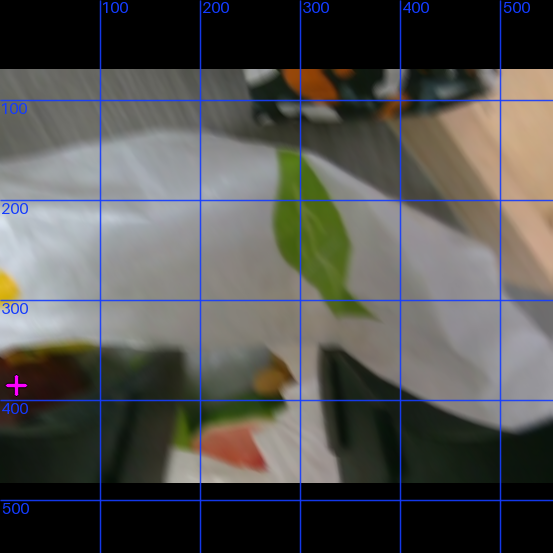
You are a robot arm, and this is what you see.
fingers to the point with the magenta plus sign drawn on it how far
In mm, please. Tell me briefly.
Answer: 147 millimeters, roughly.
